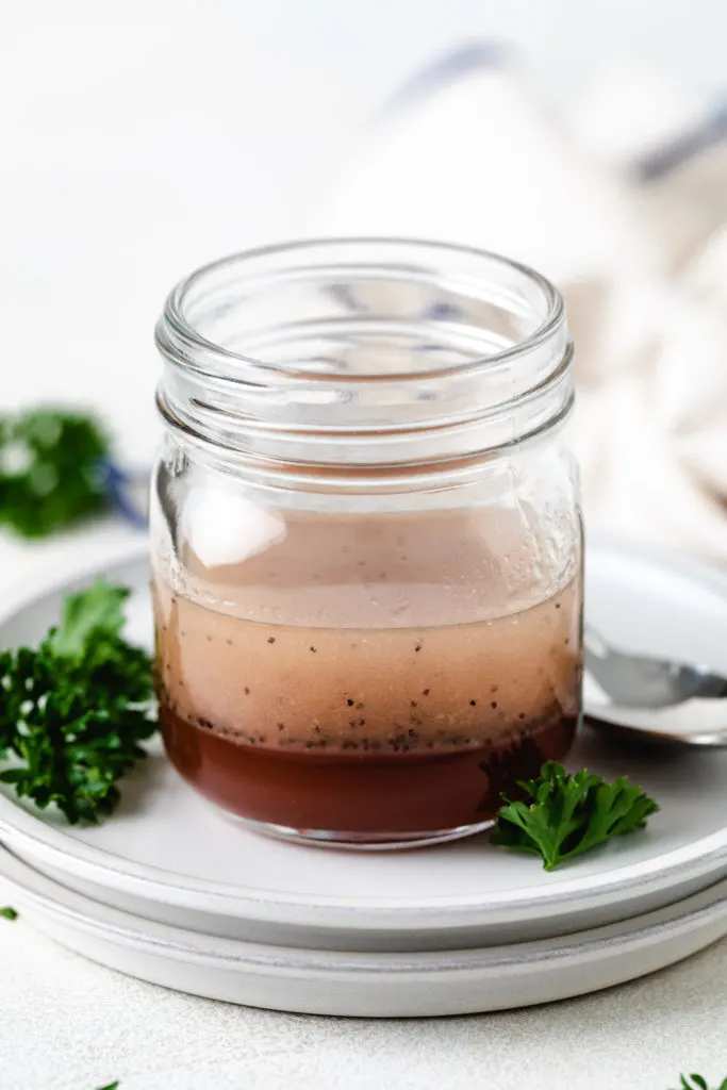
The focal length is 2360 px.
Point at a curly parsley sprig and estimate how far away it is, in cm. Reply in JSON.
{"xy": [569, 813], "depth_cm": 39.2}
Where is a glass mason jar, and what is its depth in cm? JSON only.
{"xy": [365, 537], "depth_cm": 41.6}
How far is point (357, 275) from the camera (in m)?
0.45
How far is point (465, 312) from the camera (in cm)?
44.9
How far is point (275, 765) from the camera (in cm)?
39.9
